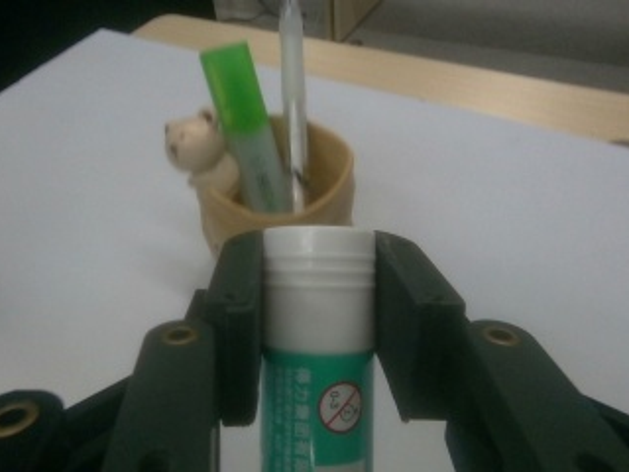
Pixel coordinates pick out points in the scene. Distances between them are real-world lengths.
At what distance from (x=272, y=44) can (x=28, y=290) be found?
359 mm

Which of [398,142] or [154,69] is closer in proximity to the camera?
[398,142]

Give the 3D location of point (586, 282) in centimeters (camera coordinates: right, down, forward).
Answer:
(14.5, 2.5, 24.1)

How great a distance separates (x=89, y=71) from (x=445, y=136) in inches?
14.23

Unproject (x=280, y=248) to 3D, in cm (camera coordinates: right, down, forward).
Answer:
(-0.7, 0.2, 8.0)

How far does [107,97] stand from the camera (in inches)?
15.46

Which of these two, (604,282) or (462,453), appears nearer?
(462,453)

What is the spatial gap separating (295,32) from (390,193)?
12.3cm

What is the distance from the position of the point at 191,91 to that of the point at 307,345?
1.206 ft

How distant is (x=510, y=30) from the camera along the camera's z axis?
5.791 feet

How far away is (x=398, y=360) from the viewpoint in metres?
0.076

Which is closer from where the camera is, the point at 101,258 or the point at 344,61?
the point at 101,258

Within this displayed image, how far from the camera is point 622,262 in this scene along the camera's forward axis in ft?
0.815

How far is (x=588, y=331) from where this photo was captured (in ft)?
0.733

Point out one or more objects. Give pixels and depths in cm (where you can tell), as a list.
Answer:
- silver pen [291, 89]
- green highlighter [240, 118]: 19.7 cm
- glue stick [317, 333]: 7.6 cm
- tan pen cup [280, 201]: 20.7 cm

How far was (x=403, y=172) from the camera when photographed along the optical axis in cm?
30.3

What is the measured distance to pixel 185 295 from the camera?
9.74 inches

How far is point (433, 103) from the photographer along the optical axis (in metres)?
0.351
